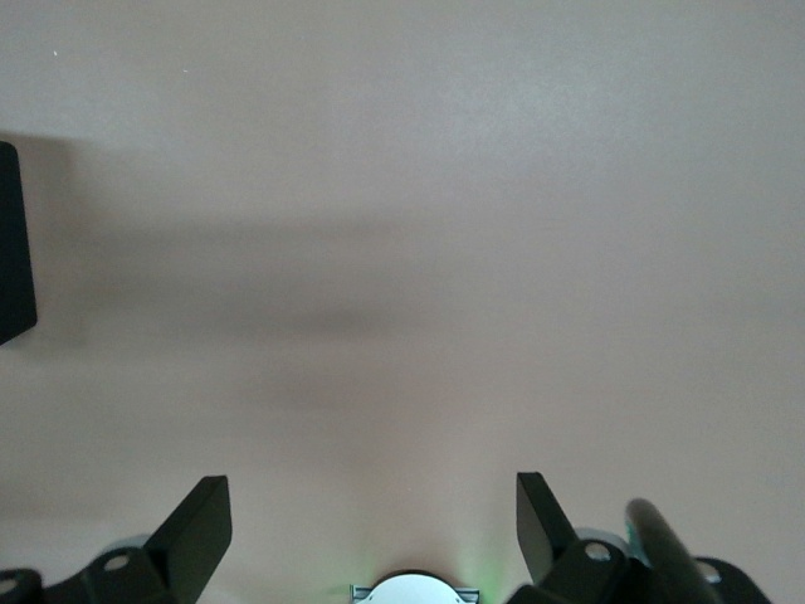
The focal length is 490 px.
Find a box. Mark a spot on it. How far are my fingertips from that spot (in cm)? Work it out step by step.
Where the fingertips would meet: at (373, 481), depth ≈ 16.4 cm
Box: at (10, 246), depth ≈ 55.3 cm
Forward = object depth − fingertip depth = 55.3 − 16.4 = 38.9 cm
Right of the fingertips ≈ -44.3 cm
Down from the fingertips ≈ -12.6 cm
Total distance = √(forward² + right² + down²) = √(38.9² + (-44.3)² + (-12.6)²) = 60.3 cm
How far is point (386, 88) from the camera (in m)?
0.519
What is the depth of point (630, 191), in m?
0.538
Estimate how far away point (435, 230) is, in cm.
55.9
